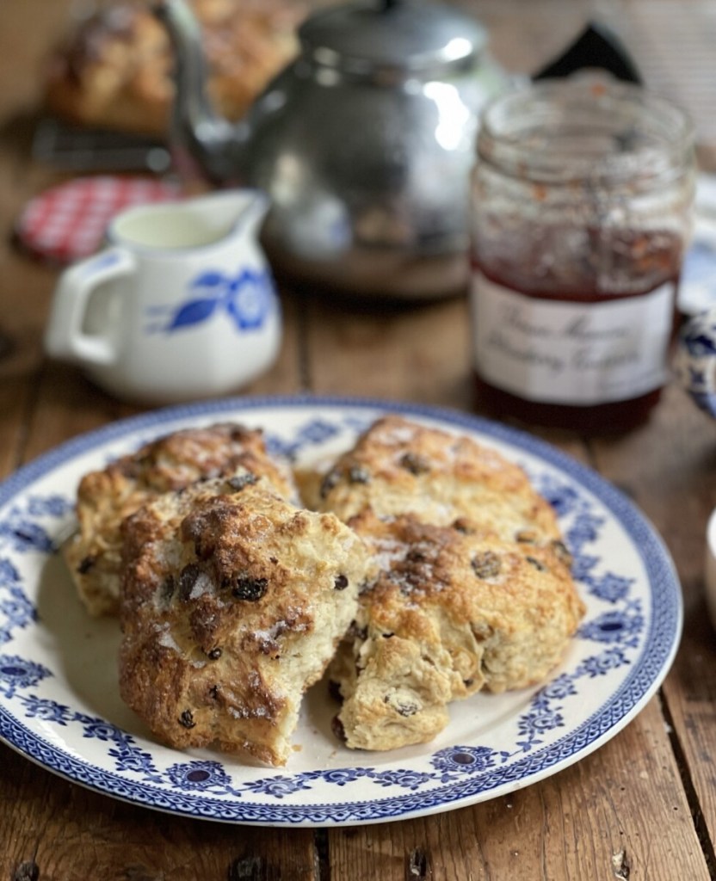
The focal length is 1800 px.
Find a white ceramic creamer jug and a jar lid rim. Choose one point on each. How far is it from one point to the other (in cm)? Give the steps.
White ceramic creamer jug: pixel (172, 301), depth ≈ 60.7 cm
Jar lid rim: pixel (584, 132), depth ≈ 63.4 cm
Gap in the image plane ≈ 15.5 cm
Depth gap = 63.4 - 60.7 = 2.7 cm
Total distance = √(gap in the image plane² + depth gap²) = √(15.5² + 2.7²) = 15.7 cm
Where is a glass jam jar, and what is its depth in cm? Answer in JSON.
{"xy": [578, 251], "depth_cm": 59.2}
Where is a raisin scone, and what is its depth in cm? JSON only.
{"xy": [231, 613], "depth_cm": 45.8}
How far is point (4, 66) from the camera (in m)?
0.896
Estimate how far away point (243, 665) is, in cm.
45.7
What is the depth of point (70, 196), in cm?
75.5
